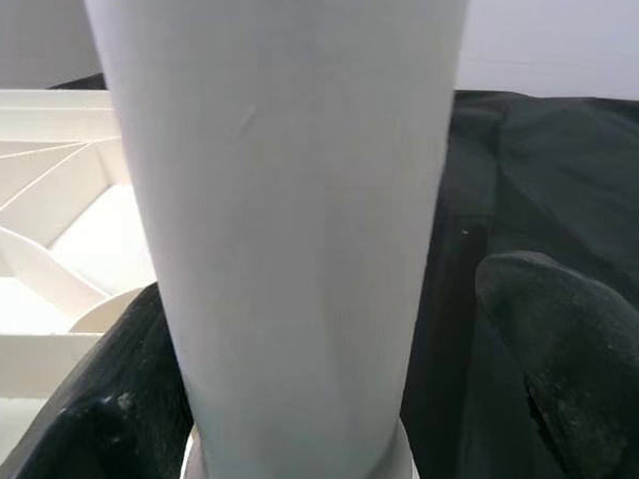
Input: Depth reading at pixel (526, 258)? Report lengths in inches. A rough figure will do.
Output: 3
Input: Please report the distance between the lens and pixel (509, 109). Report lengths in inches. A rough figure will do.
Output: 19
Input: Measure the straight-line distance from pixel (526, 258) to pixel (162, 291). Report lengths in inches. A rough figure will do.
Output: 3
Input: Please report the distance between the lens and pixel (192, 313). Report lengths in inches. A rough figure will do.
Output: 2
Input: Straight-line distance, pixel (509, 109) to pixel (320, 86)? Report lengths in inches. A rough figure will do.
Output: 20
Input: I'd like to know which is nearer the camera: pixel (320, 86) or pixel (576, 443).
Output: pixel (320, 86)
Input: Is pixel (188, 350) out past 1.5 in from the camera? (yes/no)
Output: Yes
